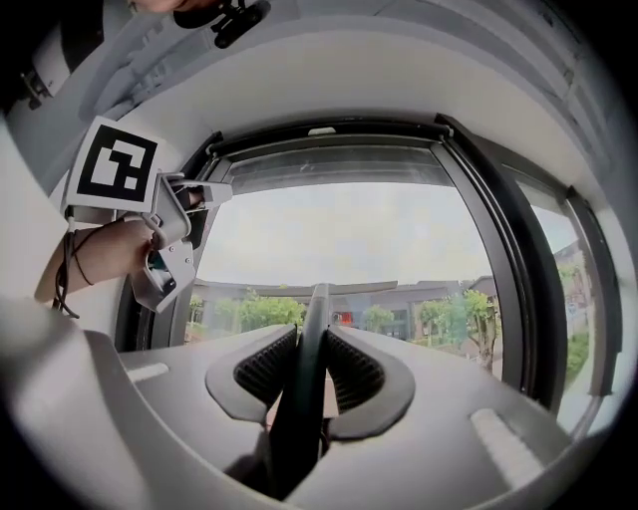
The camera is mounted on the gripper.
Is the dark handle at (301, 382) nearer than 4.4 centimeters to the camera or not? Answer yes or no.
No.
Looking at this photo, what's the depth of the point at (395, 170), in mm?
I'd say 403 millimeters.
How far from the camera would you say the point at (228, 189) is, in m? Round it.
The camera is 0.19 meters from the point at (228, 189).
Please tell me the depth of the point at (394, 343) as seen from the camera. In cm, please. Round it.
Estimated at 7 centimeters.
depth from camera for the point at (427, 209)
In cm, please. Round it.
It's roughly 35 centimeters from the lens.
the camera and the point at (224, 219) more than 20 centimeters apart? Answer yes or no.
Yes.
